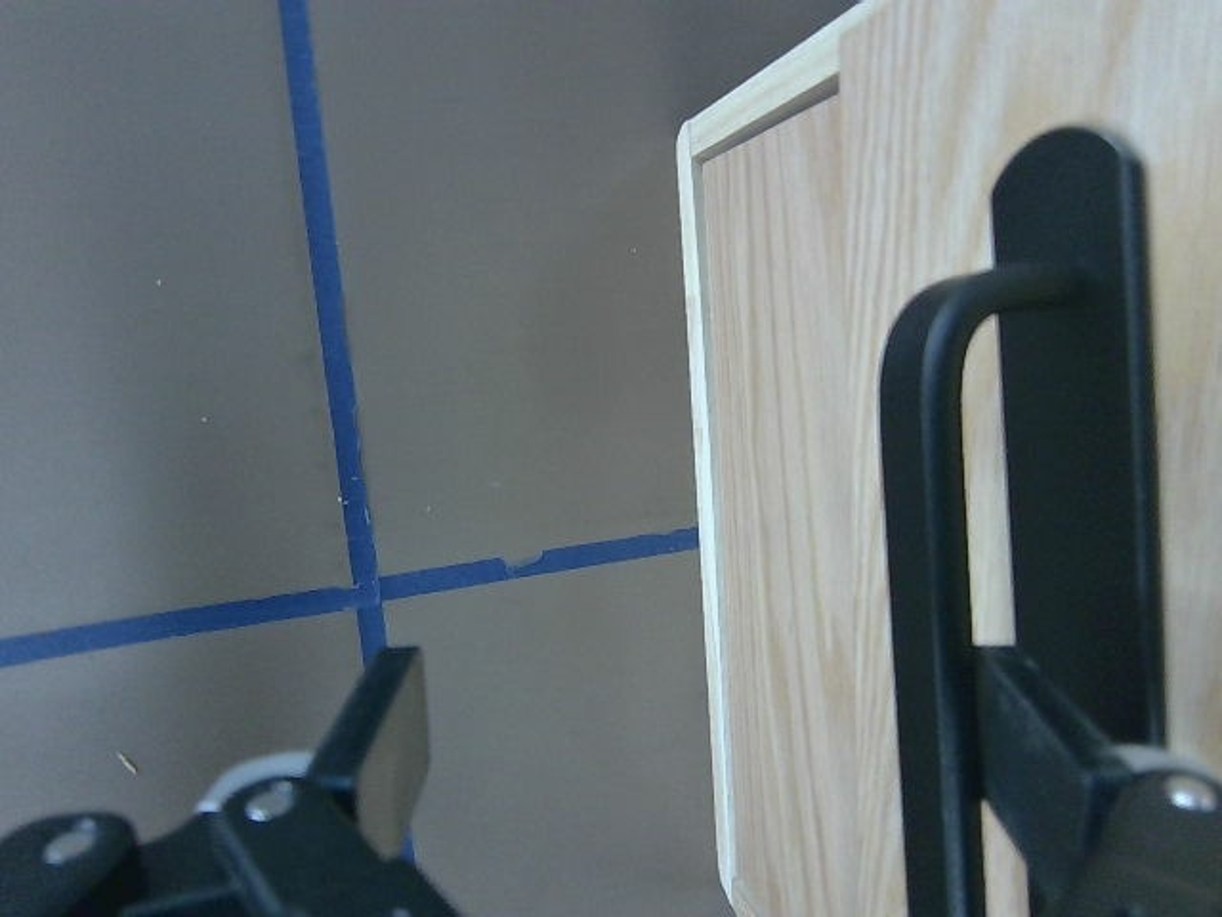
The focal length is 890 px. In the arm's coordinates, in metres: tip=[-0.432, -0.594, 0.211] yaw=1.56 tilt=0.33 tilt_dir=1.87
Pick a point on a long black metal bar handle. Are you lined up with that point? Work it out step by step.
Long black metal bar handle: at (930, 335)
Spot straight below the gripper: (505, 503)
Error right in the picture ≈ 0.033 m
Error up in the picture ≈ 0.058 m
Picture right, in the arm's axes = (cos(yaw), sin(yaw)) = (cos(1.56), sin(1.56)) = (0.011, 1.000)
Picture up, in the arm's axes = (-sin(yaw), cos(yaw)) = (-1.000, 0.011)
Move = error right × picture right + error up × picture up = 0.033 × (0.011, 1.000) + 0.058 × (-1.000, 0.011) = (-0.058, 0.034) m
Target = tip + move = (-0.432, -0.594) + (-0.058, 0.034) = (-0.490, -0.560) m
Distance to move = √((-0.058)² + 0.034²) = 0.067 m
Lined up (within 0.02 m)? 0.067 ≥ 0.02, so no
